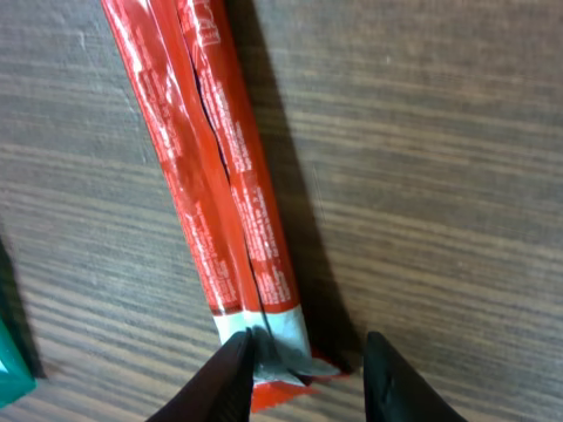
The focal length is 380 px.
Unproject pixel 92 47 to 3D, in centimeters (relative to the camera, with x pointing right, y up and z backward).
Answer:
(-5.0, 4.3, -10.4)

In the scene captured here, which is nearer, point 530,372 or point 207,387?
point 207,387

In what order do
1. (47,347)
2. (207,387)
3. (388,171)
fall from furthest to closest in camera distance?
(47,347)
(388,171)
(207,387)

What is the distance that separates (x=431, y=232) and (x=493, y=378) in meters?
0.040

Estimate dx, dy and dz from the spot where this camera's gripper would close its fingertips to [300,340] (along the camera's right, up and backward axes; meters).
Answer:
(-0.002, 0.002, -0.002)

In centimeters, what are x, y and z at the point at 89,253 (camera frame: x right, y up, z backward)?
(-5.9, -1.3, -12.2)

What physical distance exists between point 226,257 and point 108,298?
5.1cm

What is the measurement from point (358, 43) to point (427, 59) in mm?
15

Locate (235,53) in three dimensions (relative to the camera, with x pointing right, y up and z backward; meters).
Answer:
(-0.010, 0.036, -0.088)

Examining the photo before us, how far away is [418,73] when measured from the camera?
7.9 cm

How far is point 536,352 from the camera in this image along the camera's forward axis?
0.279 ft

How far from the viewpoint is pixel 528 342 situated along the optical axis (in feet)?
0.279

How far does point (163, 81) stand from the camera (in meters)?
0.091

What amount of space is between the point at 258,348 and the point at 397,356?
3.9 centimetres

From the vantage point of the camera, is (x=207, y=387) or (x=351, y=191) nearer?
(x=207, y=387)

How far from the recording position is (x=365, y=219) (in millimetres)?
91

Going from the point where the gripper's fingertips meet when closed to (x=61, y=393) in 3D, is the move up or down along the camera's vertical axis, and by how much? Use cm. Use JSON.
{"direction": "down", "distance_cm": 3.2}

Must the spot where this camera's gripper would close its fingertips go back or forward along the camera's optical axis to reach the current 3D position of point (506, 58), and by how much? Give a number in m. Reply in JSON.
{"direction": "back", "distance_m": 0.021}

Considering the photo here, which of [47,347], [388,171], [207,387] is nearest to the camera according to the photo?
[207,387]

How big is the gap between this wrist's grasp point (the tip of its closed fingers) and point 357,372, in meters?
0.018

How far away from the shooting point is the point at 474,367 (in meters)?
0.091

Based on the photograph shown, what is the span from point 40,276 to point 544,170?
5.87 inches

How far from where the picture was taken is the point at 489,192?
80 mm

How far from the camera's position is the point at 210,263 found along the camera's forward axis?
0.324 feet

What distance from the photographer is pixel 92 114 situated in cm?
10.9

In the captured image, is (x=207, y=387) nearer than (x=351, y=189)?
Yes

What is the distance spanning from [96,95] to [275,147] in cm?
5.3
